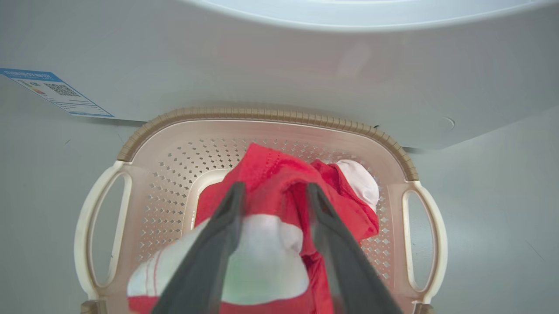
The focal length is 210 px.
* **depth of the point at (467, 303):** 382 mm
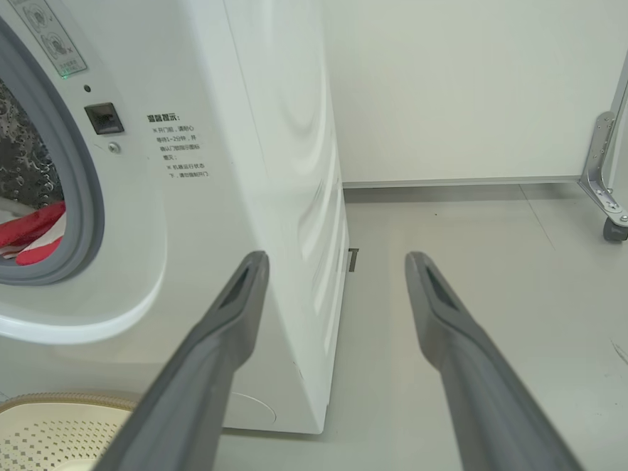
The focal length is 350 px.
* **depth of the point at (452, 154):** 853 mm
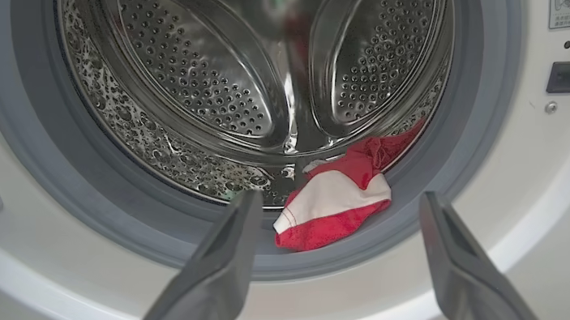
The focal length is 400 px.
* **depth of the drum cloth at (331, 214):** 308 mm
